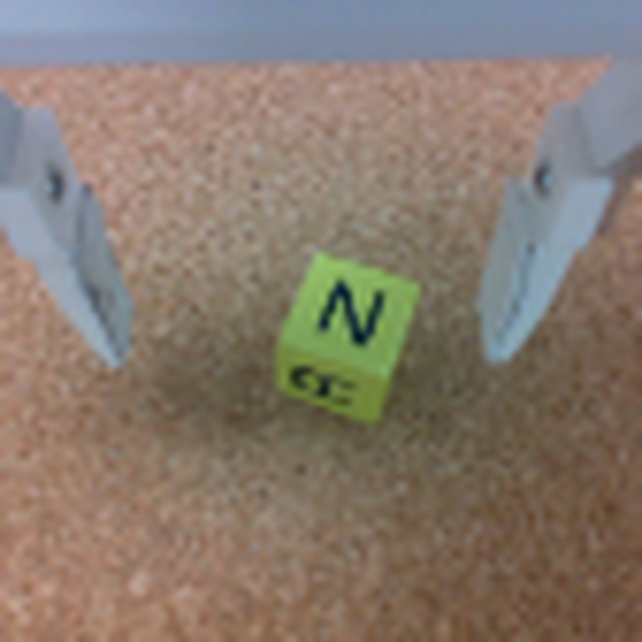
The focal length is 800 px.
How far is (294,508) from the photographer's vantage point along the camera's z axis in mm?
241

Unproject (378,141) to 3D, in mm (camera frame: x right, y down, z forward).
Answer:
(19, -71, 316)

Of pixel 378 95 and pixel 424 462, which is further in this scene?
pixel 378 95

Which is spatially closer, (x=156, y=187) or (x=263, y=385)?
(x=263, y=385)

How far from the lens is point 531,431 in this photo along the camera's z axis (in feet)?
0.840

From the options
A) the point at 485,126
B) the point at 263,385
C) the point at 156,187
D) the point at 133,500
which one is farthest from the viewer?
the point at 485,126

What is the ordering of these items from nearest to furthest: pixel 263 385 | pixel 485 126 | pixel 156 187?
pixel 263 385, pixel 156 187, pixel 485 126

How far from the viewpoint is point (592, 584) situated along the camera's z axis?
23.3 cm

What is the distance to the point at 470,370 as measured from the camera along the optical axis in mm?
266

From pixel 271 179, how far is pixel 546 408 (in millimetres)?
131

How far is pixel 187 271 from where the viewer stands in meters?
0.281

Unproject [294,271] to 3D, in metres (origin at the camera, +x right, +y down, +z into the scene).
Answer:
(-0.012, -0.018, 0.283)

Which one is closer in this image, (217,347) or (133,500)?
(133,500)

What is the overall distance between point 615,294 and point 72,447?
0.620ft

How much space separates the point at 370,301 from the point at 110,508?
0.323 ft

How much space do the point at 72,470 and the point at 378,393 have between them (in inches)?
3.73

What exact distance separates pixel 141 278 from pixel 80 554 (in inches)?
3.72

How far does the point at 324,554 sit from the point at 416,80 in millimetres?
198

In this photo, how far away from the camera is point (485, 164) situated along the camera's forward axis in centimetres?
31.2

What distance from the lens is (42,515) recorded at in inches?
9.31

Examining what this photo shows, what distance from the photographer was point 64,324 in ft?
0.881

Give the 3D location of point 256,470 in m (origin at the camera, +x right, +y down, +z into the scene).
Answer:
(-0.022, 0.045, 0.246)

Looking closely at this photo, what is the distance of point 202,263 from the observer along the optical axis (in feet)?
0.928
